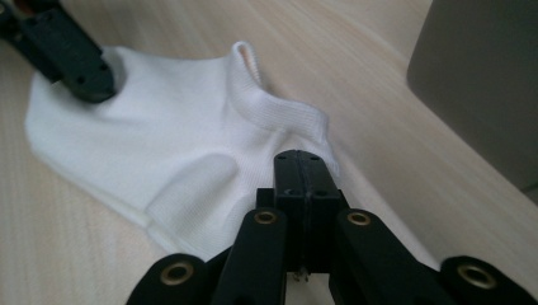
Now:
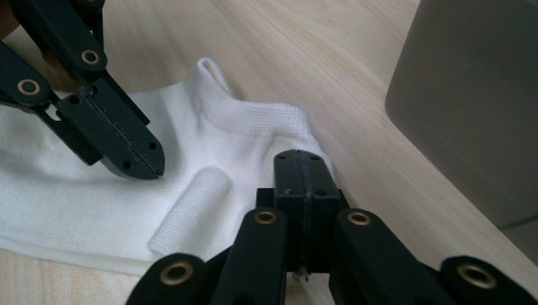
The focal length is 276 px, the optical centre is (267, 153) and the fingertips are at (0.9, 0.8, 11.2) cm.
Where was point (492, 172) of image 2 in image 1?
[517, 134]
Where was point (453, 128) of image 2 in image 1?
[476, 93]
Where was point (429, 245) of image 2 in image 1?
[452, 209]
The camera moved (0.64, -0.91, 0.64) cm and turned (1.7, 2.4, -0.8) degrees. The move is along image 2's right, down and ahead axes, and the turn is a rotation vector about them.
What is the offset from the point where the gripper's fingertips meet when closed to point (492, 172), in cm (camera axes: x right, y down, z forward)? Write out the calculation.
Match in image 1: (517, 134)
Lens distortion: small
With the camera's turn undone = (517, 134) rotated by (-1.7, -2.4, 0.8) degrees = (497, 146)
Shift in y = 146 - 172 = -26 px
Pixels from centre = 146 - 153 = -7 px
Depth = (focal length * move down - pixels from centre * move ahead) / shift = (276 * (-0.91) - (-7) * 0.64) / (-26) = (-251.16 - (-4.48)) / (-26) = -246.68 / (-26) = 9.5 cm
Right of the camera = (x - centre x) * depth / focal length = (492 - 267) * 9.5 / 276 = 7.7 cm
Down from the camera = (y - centre y) * depth / focal length = (172 - 153) * 9.5 / 276 = 0.7 cm
Offset = (right, down, depth) - fingertips = (7.7, 0.7, 9.5) - (0.9, 0.8, 11.2) = (6.8, -0.1, -1.7) cm
Between the fingers? no
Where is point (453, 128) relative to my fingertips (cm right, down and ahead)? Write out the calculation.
Match in image 1: (476, 93)
Lens distortion: small
With the camera's turn undone = (476, 93) rotated by (-1.7, -2.4, 0.8) degrees = (458, 106)
Shift in y = 106 - 128 = -22 px
Pixels from centre = 106 - 153 = -47 px
Depth = (focal length * move down - pixels from centre * move ahead) / shift = (276 * (-0.91) - (-47) * 0.64) / (-22) = (-251.16 - (-30.08)) / (-22) = -221.08 / (-22) = 10.0 cm
Right of the camera = (x - centre x) * depth / focal length = (453 - 267) * 10.0 / 276 = 6.7 cm
Down from the camera = (y - centre y) * depth / focal length = (128 - 153) * 10.0 / 276 = -0.9 cm
Offset = (right, down, depth) - fingertips = (6.7, -0.9, 10.0) - (0.9, 0.8, 11.2) = (5.8, -1.7, -1.2) cm
Between the fingers? no
